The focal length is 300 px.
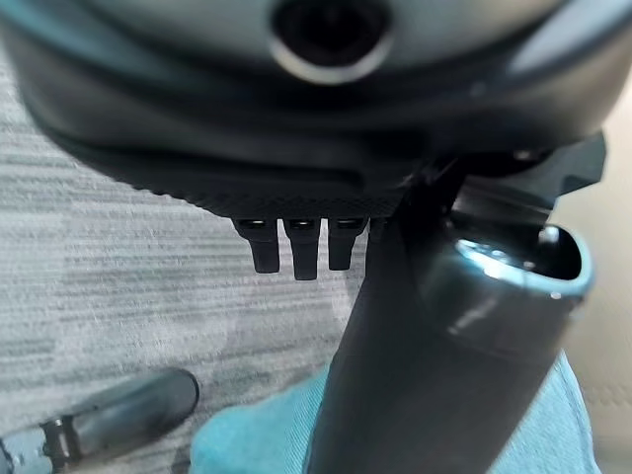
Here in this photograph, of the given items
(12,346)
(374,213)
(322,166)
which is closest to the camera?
(322,166)

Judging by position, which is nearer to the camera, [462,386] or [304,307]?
[462,386]

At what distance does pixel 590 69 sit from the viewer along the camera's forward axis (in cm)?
4.3

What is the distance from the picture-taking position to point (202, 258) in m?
0.47

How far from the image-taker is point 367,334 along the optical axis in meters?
0.07

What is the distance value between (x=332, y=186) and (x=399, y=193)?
0.02 m

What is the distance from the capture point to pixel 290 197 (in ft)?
0.24

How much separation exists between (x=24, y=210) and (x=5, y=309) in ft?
0.42

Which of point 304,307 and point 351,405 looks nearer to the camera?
point 351,405

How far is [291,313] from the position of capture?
491 mm

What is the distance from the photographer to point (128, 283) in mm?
424

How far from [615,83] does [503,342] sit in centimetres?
4.6

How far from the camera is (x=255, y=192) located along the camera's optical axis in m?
0.07

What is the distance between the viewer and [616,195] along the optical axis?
19.1cm

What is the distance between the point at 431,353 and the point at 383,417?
0.02m

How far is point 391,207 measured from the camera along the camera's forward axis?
0.258 feet

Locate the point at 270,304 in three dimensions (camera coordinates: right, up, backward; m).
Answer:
(-0.097, -0.090, -0.483)

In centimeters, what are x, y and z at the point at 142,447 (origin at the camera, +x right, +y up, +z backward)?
(-24.2, -25.7, -38.7)

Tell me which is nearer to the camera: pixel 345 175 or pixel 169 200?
pixel 345 175

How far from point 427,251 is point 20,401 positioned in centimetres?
52.3

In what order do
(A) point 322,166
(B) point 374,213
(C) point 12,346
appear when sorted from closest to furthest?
(A) point 322,166, (B) point 374,213, (C) point 12,346

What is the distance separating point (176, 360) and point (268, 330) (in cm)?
13.2

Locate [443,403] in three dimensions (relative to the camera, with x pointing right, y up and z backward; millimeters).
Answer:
(24, -33, -64)
